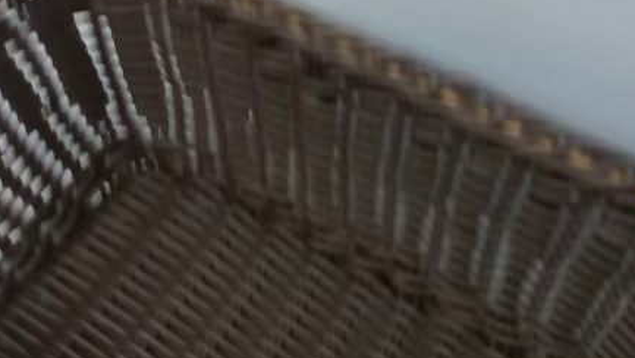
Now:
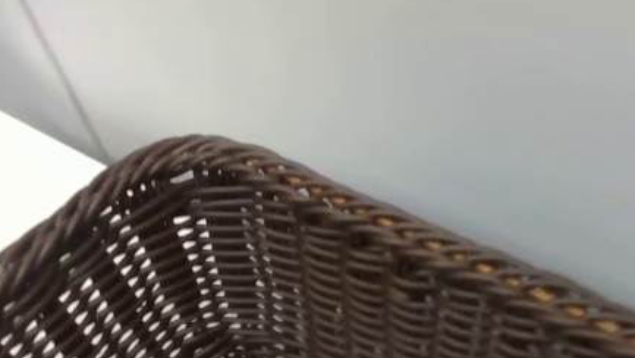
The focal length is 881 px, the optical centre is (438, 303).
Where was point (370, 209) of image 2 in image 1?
[276, 4]
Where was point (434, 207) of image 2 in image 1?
[345, 7]
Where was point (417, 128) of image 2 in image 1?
out of view
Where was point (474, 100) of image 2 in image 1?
out of view
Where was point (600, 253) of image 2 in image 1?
[509, 55]
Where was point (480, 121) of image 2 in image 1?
out of view
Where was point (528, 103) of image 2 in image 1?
out of view
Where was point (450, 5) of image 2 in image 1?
out of view
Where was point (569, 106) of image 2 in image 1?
out of view
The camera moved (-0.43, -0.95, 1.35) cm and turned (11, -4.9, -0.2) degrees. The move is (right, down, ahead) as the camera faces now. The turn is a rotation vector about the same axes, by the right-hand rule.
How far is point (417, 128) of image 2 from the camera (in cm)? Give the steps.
Same point in image 1: out of view, so can't triangulate
Depth by eye ≈ 33.4 cm
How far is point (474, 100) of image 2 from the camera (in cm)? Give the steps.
Same point in image 1: out of view, so can't triangulate
Depth by eye ≈ 30.6 cm
